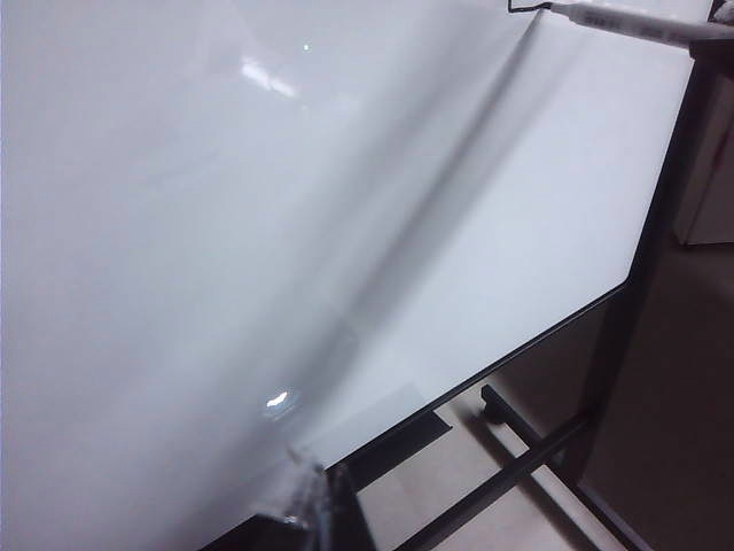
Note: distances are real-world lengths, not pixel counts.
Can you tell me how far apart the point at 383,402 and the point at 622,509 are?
0.865 metres

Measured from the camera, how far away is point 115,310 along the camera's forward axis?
30.5cm

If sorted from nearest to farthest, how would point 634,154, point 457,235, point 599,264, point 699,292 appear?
1. point 457,235
2. point 634,154
3. point 599,264
4. point 699,292

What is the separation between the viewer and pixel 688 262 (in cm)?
160.1

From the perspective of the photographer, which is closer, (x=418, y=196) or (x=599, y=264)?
(x=418, y=196)

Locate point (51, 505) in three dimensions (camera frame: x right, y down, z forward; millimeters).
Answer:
(-222, 156, 356)

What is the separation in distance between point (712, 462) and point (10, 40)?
139.4cm

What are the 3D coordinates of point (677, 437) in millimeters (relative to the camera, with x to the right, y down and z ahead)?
(693, 372, 1206)

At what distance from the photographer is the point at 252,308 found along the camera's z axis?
14.17 inches

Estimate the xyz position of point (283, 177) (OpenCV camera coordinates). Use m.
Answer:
(-0.057, -0.061, 0.317)

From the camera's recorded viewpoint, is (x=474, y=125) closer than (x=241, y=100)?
No

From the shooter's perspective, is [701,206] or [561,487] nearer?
[561,487]

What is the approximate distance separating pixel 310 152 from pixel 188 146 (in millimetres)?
72

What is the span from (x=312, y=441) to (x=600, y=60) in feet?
1.334

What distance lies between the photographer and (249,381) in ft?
1.301

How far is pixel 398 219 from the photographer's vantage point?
39.0cm

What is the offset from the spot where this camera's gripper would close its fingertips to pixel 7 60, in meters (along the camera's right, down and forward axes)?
(-0.144, -0.128, 0.121)

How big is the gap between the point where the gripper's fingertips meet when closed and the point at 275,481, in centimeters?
42.8

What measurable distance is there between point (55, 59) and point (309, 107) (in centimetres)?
12.5

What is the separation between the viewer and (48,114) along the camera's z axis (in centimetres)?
23.5

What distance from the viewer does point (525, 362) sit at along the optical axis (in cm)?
140.0

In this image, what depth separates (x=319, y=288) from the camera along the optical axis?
38.3 cm

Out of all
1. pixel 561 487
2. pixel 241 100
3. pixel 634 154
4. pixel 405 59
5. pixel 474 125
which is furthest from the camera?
pixel 561 487

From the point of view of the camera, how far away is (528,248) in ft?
1.661

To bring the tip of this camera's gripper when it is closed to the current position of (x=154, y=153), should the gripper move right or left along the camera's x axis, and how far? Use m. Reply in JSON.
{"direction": "left", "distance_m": 0.105}

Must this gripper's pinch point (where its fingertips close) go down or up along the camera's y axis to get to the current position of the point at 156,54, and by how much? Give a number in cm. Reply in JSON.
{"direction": "up", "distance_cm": 14.2}

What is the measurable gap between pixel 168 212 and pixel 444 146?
0.194 metres
